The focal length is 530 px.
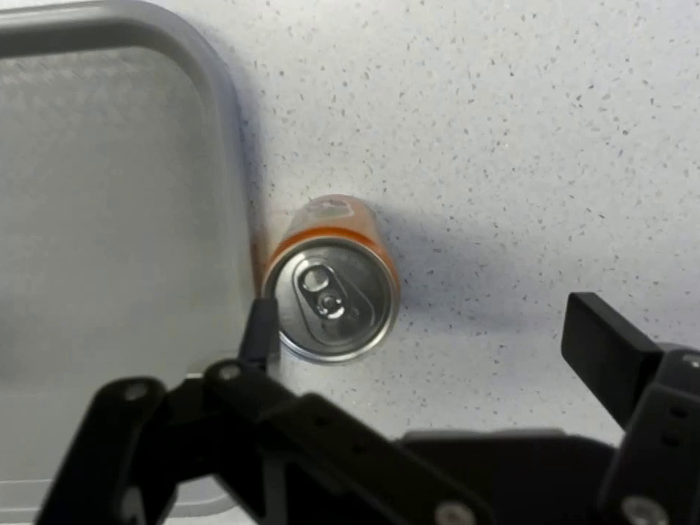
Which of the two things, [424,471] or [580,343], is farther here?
[580,343]

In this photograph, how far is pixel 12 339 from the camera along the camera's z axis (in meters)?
0.322

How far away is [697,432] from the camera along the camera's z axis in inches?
3.45

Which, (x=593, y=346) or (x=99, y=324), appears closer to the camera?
(x=593, y=346)

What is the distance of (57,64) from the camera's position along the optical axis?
0.916ft

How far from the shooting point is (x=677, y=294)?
318 mm

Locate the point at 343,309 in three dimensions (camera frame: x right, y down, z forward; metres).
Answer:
(-0.003, 0.019, 0.210)

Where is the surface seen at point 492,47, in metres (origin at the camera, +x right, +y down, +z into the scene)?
(0.074, -0.112, 0.281)

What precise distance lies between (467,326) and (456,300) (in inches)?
0.69

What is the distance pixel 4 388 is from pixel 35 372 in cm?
2.5

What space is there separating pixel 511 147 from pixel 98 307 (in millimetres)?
258

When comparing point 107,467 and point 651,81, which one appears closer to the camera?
point 107,467

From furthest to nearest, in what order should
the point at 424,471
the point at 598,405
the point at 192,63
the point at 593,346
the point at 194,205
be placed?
the point at 598,405, the point at 194,205, the point at 192,63, the point at 593,346, the point at 424,471

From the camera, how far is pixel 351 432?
0.088 meters

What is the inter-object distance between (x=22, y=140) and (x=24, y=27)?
0.201 ft

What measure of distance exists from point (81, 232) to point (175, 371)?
0.333 ft

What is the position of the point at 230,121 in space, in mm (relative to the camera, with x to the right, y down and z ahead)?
(-63, -74, 275)

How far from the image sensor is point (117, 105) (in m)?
0.285

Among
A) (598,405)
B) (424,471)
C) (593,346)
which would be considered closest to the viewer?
(424,471)

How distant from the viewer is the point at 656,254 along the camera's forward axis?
1.021ft

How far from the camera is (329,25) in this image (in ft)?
0.910

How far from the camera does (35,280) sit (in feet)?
1.024

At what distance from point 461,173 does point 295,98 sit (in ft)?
0.328
